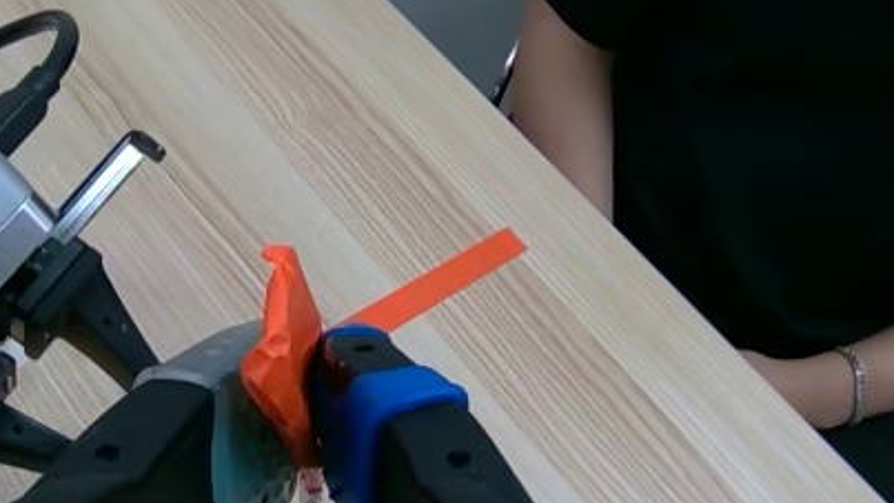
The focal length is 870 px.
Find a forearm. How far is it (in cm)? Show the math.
Pixel: (564, 74)
Edges: (513, 107), (611, 105)
Span in pixels = sqrt((611 - 513)^2 + (107 - 105)^2) = 98 px
Real span: about 8.0 cm
Distance from the camera = focal length * real span / span in pixels = 870 * 8.0 / 98 = 71.0 cm
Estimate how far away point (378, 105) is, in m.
0.571
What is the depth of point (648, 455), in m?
0.481
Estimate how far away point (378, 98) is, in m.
0.574
